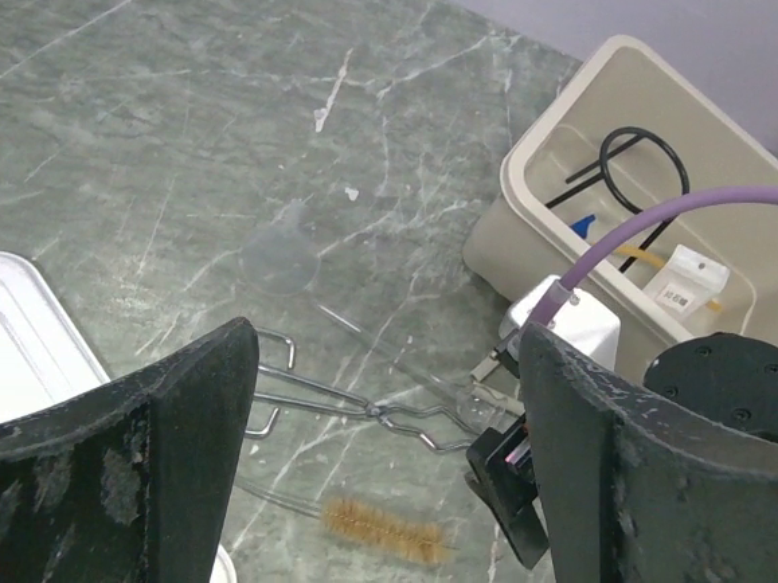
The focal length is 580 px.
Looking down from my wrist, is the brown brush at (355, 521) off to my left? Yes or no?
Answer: Yes.
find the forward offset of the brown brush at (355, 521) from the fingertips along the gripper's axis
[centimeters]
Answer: Approximately 3.1 cm.
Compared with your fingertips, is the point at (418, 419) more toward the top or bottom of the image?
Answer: Bottom.
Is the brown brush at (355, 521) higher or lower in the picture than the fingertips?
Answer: Lower.
